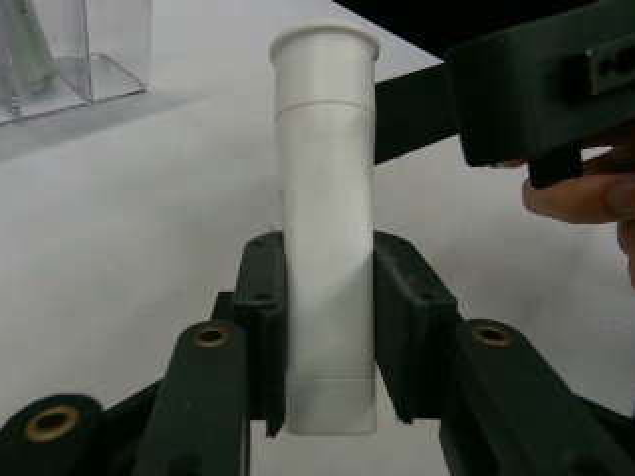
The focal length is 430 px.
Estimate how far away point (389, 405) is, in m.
0.17
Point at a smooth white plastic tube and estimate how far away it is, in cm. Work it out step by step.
Pixel: (322, 54)
Endpoints: (282, 227), (372, 227)
Size in pixels = 372 − 282 = 90 px
Actual size ≈ 1.8 cm
Depth = focal length × actual size / size in pixels = 430 × 1.8 / 90 = 8.6 cm
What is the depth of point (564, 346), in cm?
21.5
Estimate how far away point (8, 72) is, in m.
0.21
